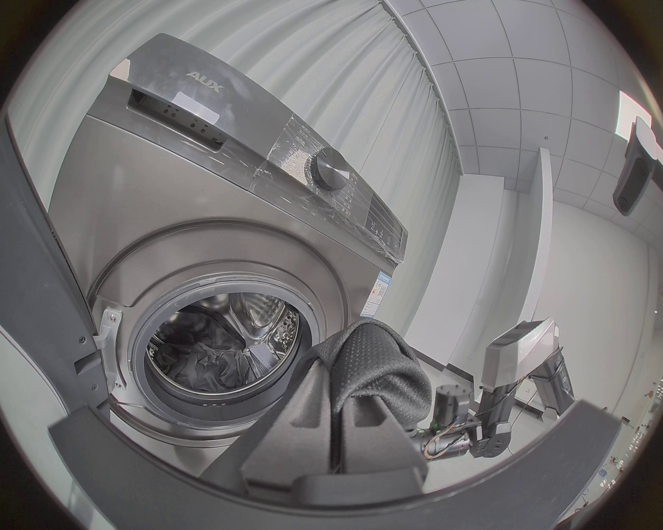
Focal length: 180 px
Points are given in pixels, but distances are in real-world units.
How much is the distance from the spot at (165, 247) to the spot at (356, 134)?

106.9 cm

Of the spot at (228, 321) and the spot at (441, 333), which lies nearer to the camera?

the spot at (228, 321)

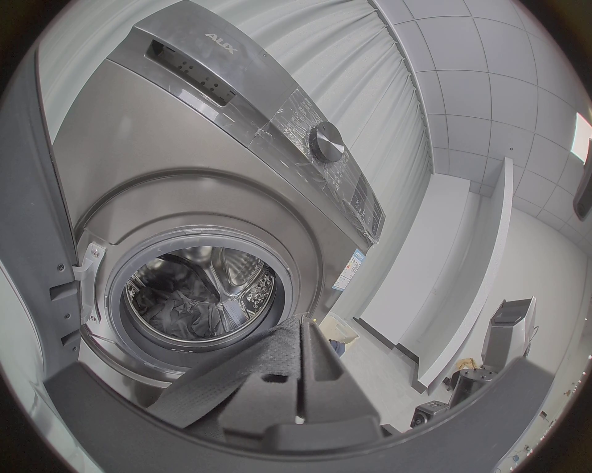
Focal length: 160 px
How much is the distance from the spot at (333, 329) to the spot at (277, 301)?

83.5 cm

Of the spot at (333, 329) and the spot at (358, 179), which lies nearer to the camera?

the spot at (358, 179)

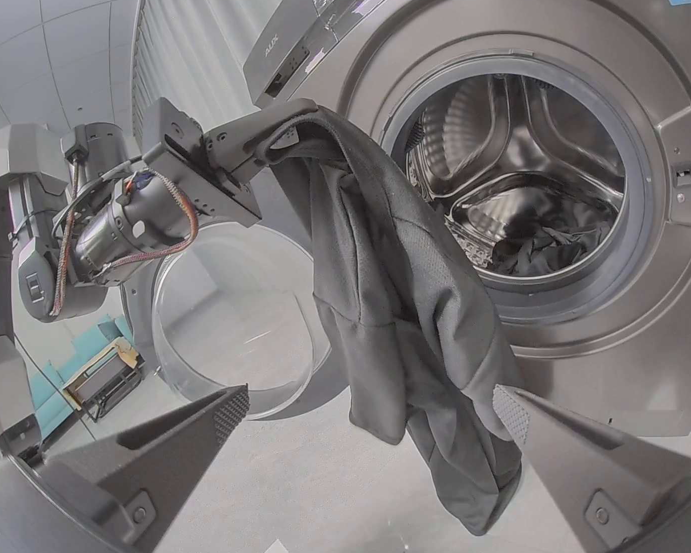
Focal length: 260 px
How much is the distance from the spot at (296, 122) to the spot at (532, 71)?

20.3 cm

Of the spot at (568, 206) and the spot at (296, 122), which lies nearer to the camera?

the spot at (296, 122)

